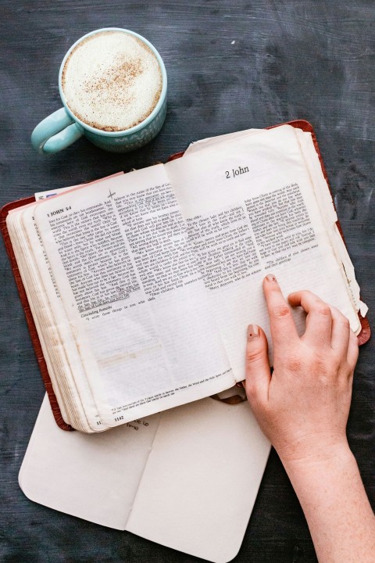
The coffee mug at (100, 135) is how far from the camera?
About 59.9cm
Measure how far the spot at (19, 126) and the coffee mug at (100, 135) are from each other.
About 11.0cm
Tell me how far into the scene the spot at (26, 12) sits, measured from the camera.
About 67.1cm
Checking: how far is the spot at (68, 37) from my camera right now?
About 67.0cm
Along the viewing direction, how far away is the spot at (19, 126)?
About 67.0cm
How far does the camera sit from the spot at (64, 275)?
About 64.2cm
